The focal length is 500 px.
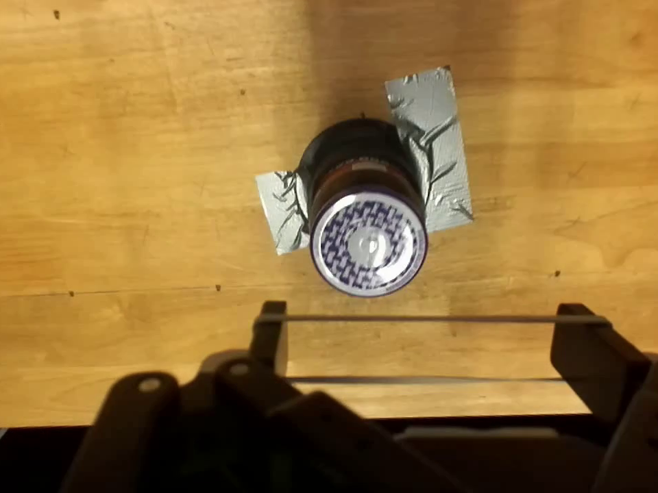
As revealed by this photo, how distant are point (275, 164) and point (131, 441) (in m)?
0.33

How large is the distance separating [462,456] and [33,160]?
1.397ft

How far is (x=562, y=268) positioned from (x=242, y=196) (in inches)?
10.84

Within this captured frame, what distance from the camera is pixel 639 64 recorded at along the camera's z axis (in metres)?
0.36

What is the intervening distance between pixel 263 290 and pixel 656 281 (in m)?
0.34

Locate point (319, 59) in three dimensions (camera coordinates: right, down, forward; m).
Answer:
(-0.007, -0.138, 0.371)

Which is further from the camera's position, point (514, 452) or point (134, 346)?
point (134, 346)

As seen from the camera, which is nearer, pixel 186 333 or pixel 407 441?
pixel 407 441

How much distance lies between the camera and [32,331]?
0.47 meters

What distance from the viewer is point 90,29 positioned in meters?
0.37

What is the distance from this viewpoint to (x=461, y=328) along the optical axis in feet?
1.49

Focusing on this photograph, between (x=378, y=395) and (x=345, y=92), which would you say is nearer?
(x=345, y=92)

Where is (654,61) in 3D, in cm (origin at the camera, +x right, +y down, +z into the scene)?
(23.4, -13.3, 36.3)

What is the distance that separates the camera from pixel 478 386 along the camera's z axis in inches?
18.71

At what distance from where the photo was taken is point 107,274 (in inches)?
17.47

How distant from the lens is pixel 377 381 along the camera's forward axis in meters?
0.47

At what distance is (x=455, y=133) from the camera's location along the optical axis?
387 mm

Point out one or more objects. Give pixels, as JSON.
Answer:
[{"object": "rubber band", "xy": [421, 318]}]
